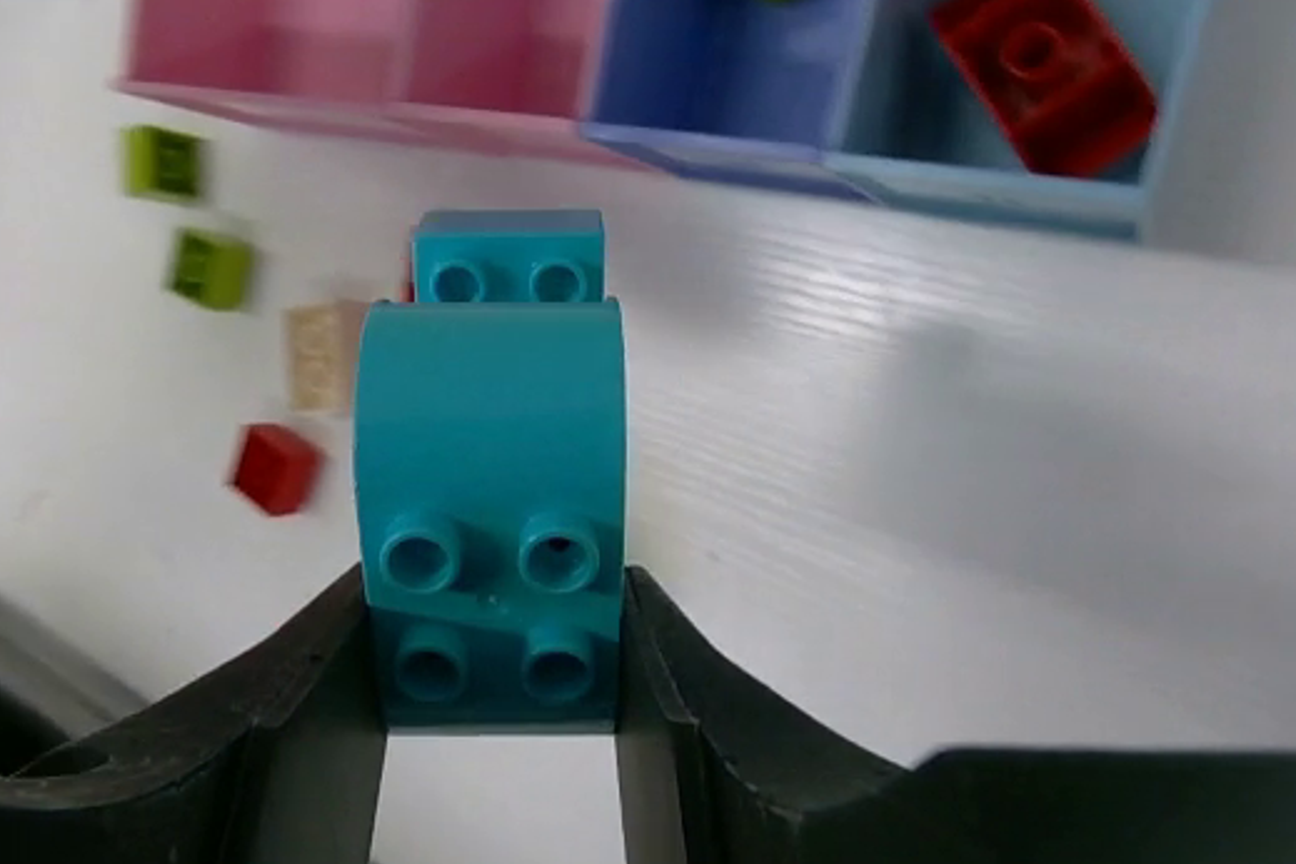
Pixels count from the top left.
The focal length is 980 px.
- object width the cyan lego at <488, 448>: 3cm
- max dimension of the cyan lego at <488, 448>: 6cm
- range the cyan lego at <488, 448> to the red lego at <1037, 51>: 22cm
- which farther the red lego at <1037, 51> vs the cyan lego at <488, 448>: the red lego
